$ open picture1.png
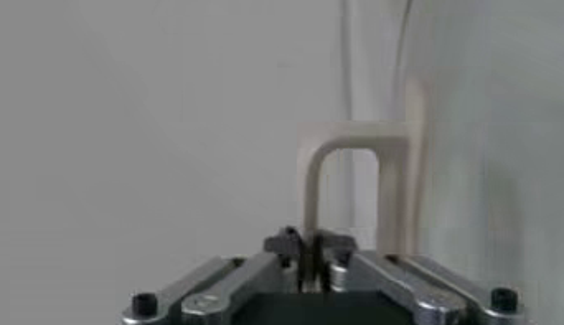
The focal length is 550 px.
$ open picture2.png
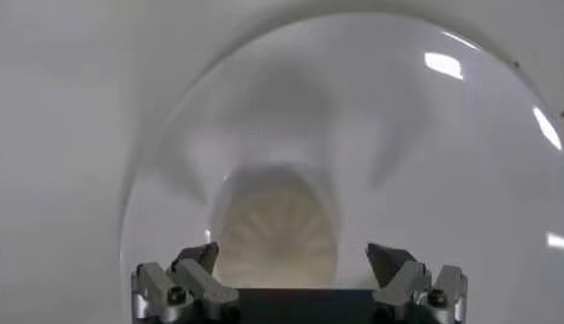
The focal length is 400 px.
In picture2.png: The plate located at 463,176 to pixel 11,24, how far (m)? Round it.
0.32 meters
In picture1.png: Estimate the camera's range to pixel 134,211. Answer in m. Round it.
0.63 meters
